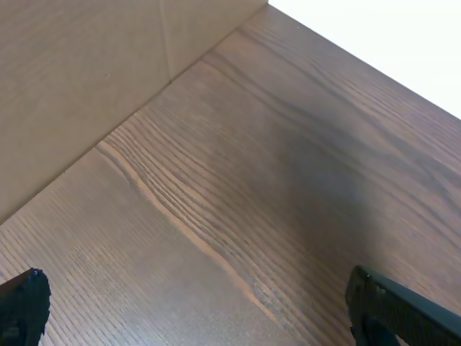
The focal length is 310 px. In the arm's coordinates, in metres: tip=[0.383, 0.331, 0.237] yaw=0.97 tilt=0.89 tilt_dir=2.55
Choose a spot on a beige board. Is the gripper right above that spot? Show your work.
Beige board: at (16, 77)
Going straight down, the gripper lands at: (188, 308)
Offset right in the image: about -0.142 m
Offset up in the image: about 0.166 m
Image right, in the arm's axes = (cos(yaw), sin(yaw)) = (cos(0.97), sin(0.97)) = (0.565, 0.825)
Image up, in the arm's axes = (-sin(yaw), cos(yaw)) = (-0.825, 0.565)
Move = offset right * image right + offset up * image up = -0.142 * (0.565, 0.825) + 0.166 * (-0.825, 0.565) = (-0.217, -0.023) m
Goal = tip + move = (0.383, 0.331) + (-0.217, -0.023) = (0.166, 0.308) m
Length of the move = sqrt((-0.217)^2 + (-0.023)^2) = 0.218 m
Lined up (within 0.02 m)? 0.218 >= 0.02, so no
